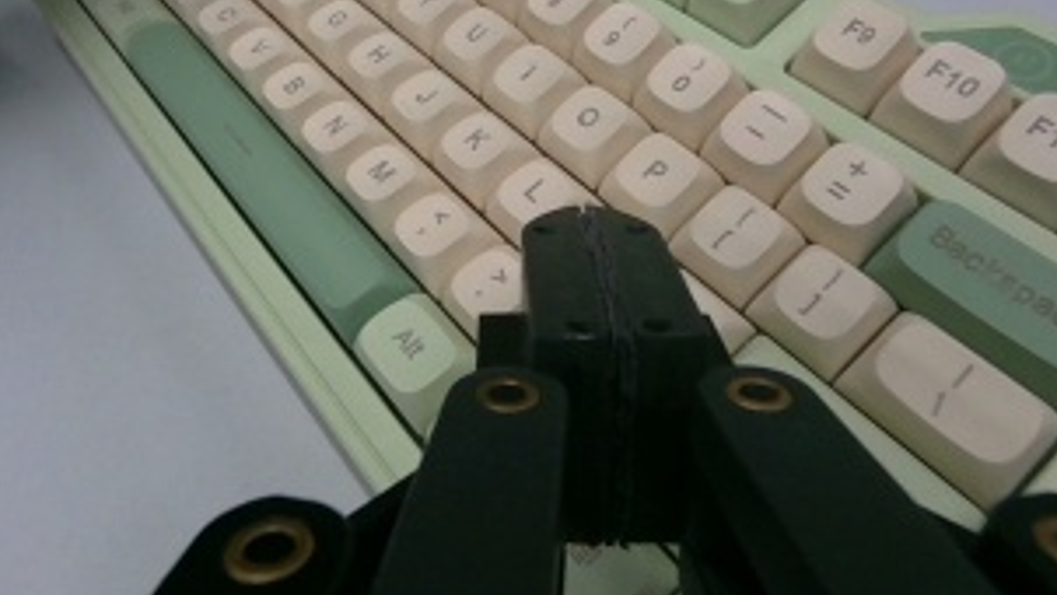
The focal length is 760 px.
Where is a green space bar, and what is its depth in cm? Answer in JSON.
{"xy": [344, 271], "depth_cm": 15.1}
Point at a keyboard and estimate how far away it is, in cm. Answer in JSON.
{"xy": [442, 47], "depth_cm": 17.7}
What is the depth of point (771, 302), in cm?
12.8
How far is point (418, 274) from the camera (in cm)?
14.8
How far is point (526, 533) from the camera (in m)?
0.053
